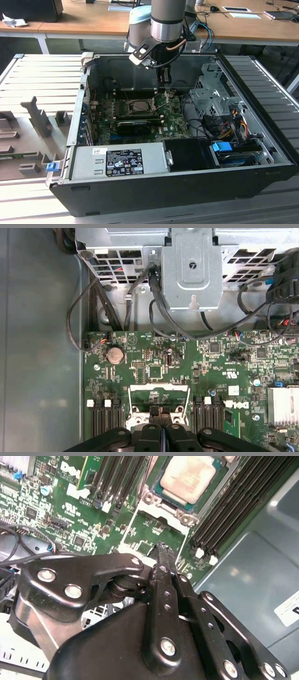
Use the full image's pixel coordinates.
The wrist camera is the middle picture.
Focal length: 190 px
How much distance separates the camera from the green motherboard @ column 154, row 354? roughly 230 mm
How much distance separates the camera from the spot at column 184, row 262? roughly 150 mm
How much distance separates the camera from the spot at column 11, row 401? roughly 113 mm
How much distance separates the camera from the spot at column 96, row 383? roughly 229 mm
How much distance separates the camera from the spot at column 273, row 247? roughly 158 mm
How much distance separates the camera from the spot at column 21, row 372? roughly 124 mm
